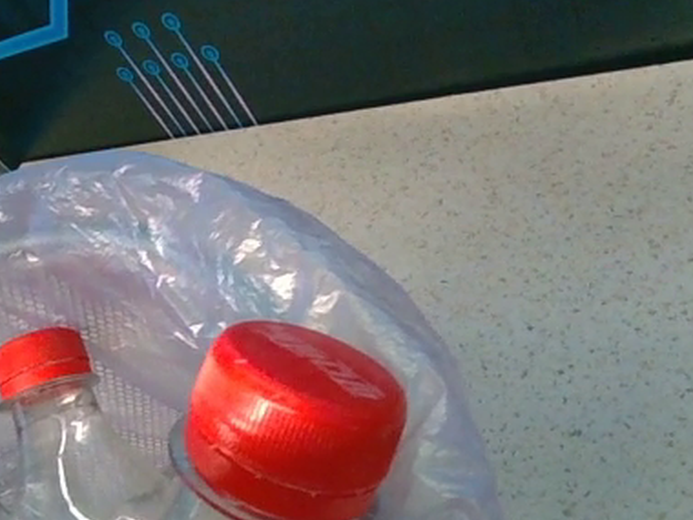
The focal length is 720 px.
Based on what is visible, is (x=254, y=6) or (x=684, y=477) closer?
(x=684, y=477)

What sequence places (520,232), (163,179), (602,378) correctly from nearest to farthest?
(163,179) < (602,378) < (520,232)

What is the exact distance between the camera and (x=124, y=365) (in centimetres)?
22.6

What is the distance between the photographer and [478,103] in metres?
0.582

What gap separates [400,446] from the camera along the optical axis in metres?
0.100

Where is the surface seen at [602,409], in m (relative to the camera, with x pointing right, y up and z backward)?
(0.138, -0.081, -0.395)

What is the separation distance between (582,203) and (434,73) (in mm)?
180

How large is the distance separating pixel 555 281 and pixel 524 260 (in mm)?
28

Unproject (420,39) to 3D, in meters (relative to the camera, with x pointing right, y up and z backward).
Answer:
(0.056, 0.171, -0.573)

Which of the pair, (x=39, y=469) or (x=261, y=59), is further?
(x=261, y=59)

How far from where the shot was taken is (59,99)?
0.760m

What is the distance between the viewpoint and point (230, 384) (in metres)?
0.095

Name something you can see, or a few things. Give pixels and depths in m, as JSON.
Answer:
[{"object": "red cap", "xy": [294, 407], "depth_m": 0.091}]

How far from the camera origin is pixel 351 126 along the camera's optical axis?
2.085 ft

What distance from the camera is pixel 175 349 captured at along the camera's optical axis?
0.210 metres

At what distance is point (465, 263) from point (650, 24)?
206 millimetres

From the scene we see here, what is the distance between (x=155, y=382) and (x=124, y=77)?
55.0 centimetres

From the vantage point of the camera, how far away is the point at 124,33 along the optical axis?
0.654m
